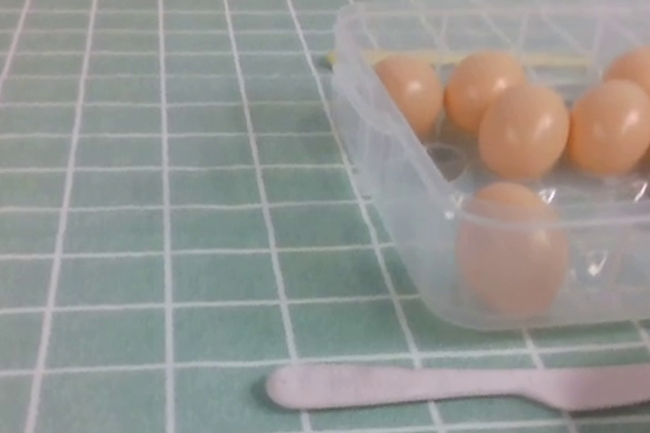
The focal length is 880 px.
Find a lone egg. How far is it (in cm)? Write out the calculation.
Location: (513, 250)
Edge pixels: (461, 235), (567, 265)
Span in the image = √((567 − 461)² + (265 − 235)²) = 110 px
Physical span ≈ 4.2 cm
Distance from the camera = focal length × physical span / span in the image = 880 × 4.2 / 110 = 33.6 cm
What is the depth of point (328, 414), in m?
0.313
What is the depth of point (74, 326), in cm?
34.8
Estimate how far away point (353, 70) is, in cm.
40.7
